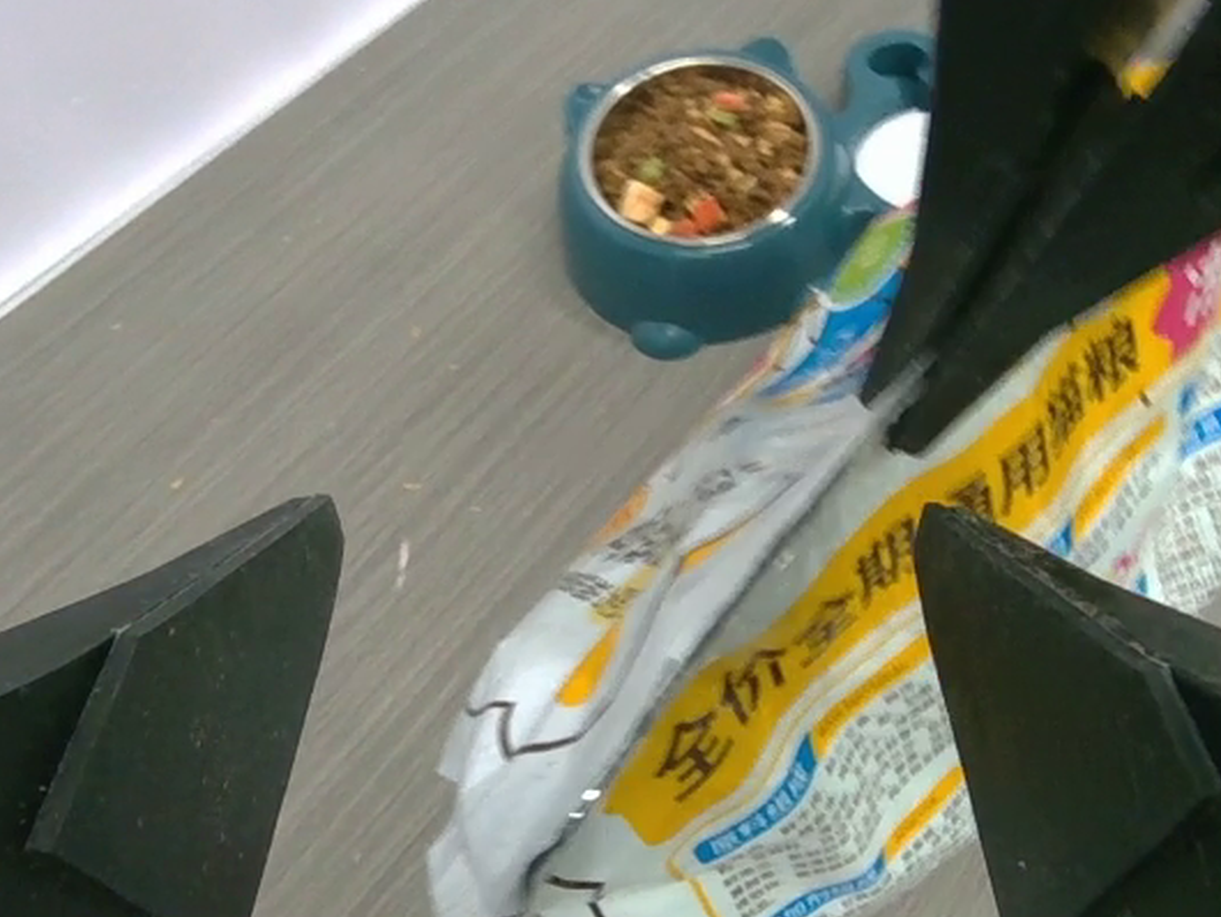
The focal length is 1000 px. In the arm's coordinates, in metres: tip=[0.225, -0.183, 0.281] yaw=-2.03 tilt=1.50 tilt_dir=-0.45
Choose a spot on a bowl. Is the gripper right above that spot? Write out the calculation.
Bowl: pixel (694, 284)
Where the gripper would land: (746, 880)
Gap right in the picture ≈ -0.005 m
Gap up in the picture ≈ 0.256 m
Picture right, in the arm's axes = (cos(yaw), sin(yaw)) = (cos(-2.03), sin(-2.03)) = (-0.443, -0.896)
Picture up, in the arm's axes = (-sin(yaw), cos(yaw)) = (0.896, -0.443)
Move = gap right * picture right + gap up * picture up = -0.005 * (-0.443, -0.896) + 0.256 * (0.896, -0.443) = (0.232, -0.109) m
New position = tip + move = (0.225, -0.183) + (0.232, -0.109) = (0.457, -0.292) m
Distance to move = sqrt(0.232^2 + (-0.109)^2) = 0.256 m
Lined up (within 0.02 m)? 0.256 >= 0.02, so no
